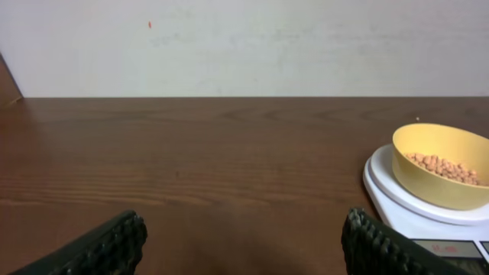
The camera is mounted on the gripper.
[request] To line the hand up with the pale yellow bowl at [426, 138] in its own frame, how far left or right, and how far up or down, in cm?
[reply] 24.0 centimeters right and 7.3 centimeters down
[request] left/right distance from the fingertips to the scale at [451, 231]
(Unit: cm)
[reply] 21.5 centimeters right
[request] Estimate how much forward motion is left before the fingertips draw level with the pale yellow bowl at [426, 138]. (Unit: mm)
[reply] around 224 millimeters
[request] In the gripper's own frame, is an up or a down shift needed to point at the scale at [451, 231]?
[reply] down
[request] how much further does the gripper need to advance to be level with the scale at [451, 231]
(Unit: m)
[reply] around 0.118 meters
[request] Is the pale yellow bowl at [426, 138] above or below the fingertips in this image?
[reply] above
